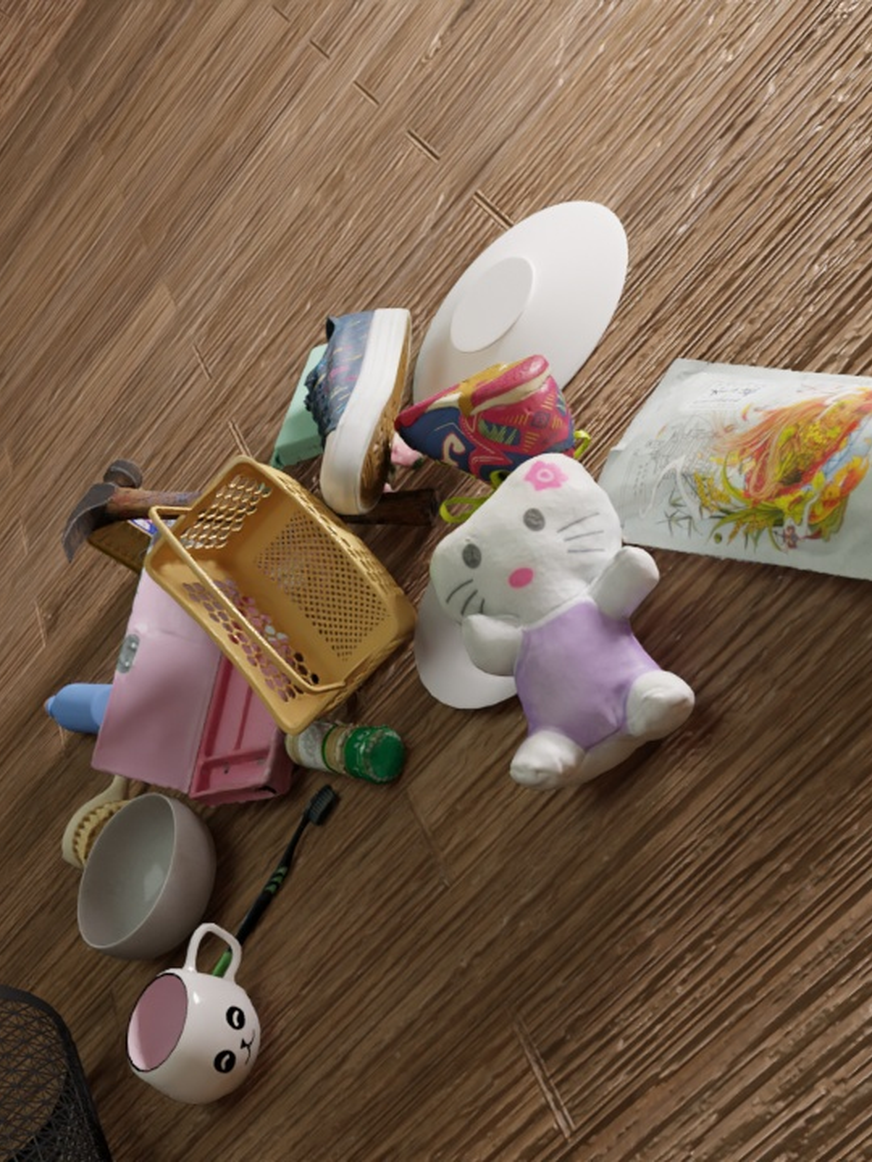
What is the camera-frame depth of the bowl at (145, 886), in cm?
119.6
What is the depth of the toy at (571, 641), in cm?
92.8
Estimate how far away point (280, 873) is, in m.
1.112
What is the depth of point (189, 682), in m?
1.192
